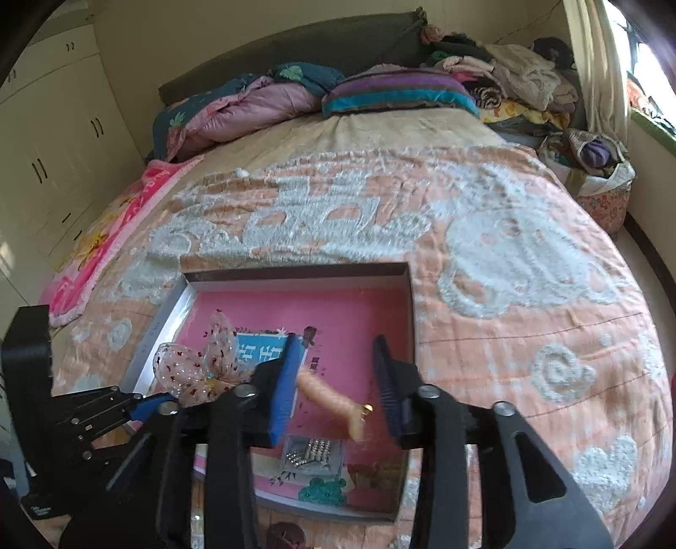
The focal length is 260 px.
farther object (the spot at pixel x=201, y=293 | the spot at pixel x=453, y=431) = the spot at pixel x=201, y=293
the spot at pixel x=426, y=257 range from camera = 12 inches
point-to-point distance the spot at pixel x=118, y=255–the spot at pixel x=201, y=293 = 18 inches
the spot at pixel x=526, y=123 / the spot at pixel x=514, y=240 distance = 52 inches
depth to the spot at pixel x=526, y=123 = 37 inches
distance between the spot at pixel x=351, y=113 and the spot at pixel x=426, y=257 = 34 inches
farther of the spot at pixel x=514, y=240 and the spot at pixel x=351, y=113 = the spot at pixel x=351, y=113
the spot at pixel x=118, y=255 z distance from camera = 21 inches
